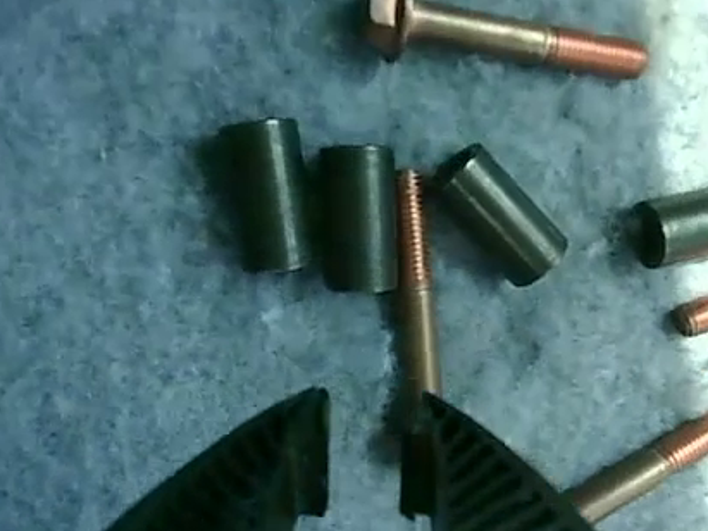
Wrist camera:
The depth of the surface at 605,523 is 21.3 cm.
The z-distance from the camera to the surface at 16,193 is 17.8 cm.
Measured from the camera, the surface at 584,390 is 20.7 cm away.
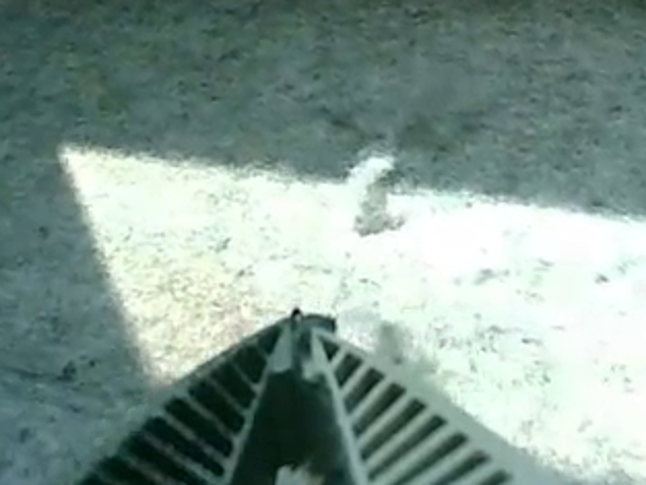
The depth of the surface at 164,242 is 27.2 cm.
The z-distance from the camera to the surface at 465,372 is 23.6 cm.
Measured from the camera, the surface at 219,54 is 32.8 cm away.
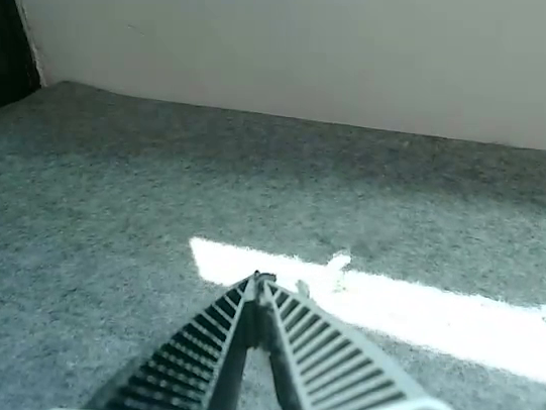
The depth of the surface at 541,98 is 38.8 cm.
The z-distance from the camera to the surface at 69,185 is 37.7 cm.
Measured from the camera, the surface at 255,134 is 44.4 cm away.
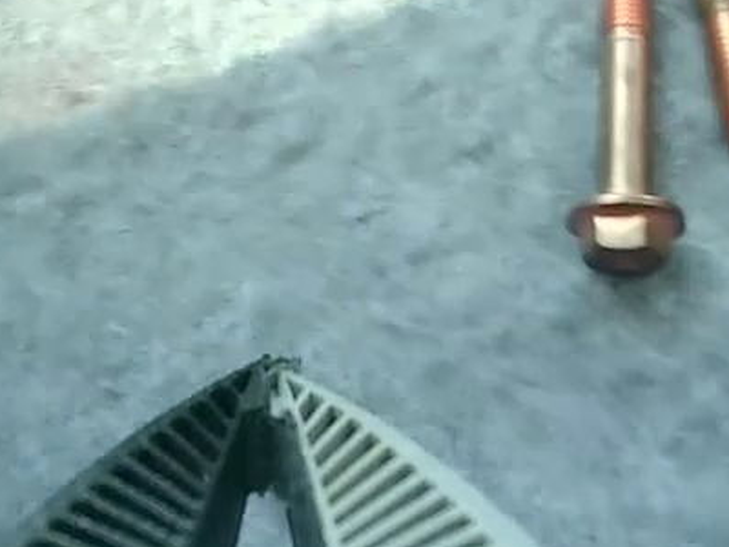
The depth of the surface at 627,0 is 16.5 cm.
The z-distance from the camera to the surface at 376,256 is 17.6 cm.
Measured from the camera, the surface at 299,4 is 20.0 cm away.
